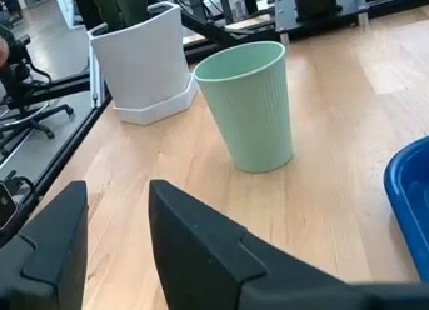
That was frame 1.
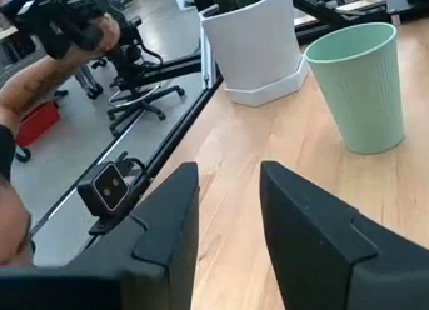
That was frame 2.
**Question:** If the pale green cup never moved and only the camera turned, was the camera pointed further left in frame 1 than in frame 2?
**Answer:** no

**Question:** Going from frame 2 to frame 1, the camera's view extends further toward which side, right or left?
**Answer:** right

